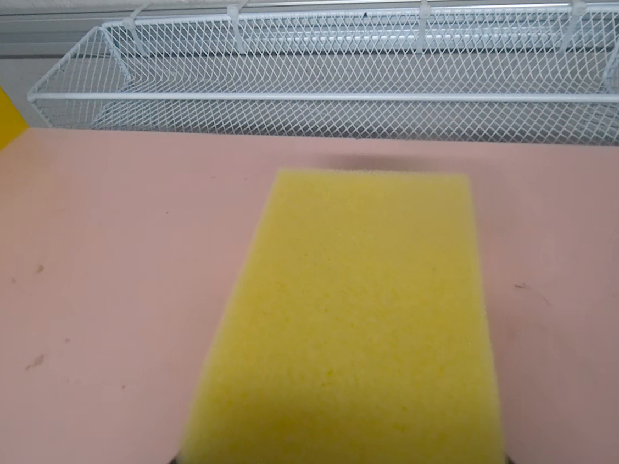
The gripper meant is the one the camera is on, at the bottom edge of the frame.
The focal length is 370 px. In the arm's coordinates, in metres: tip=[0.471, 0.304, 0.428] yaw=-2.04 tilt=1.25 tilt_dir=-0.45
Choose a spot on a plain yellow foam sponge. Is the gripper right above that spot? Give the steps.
Plain yellow foam sponge: pixel (345, 426)
Spot straight below the gripper: (349, 450)
Offset right in the picture: about 0.001 m
Offset up in the picture: about -0.005 m, after correcting for the viewing angle (in raw pixels, the point is above the landing spot)
Picture right, in the arm's axes = (cos(yaw), sin(yaw)) = (cos(-2.04), sin(-2.04)) = (-0.452, -0.892)
Picture up, in the arm's axes = (-sin(yaw), cos(yaw)) = (0.892, -0.452)
Move = offset right * picture right + offset up * picture up = 0.001 * (-0.452, -0.892) + (-0.005) * (0.892, -0.452) = (-0.005, 0.001) m
Target = tip + move = (0.471, 0.304) + (-0.005, 0.001) = (0.466, 0.305) m
Length of the move = sqrt((-0.005)^2 + 0.001^2) = 0.005 m
Lined up (within 0.02 m)? 0.005 < 0.02, so yes
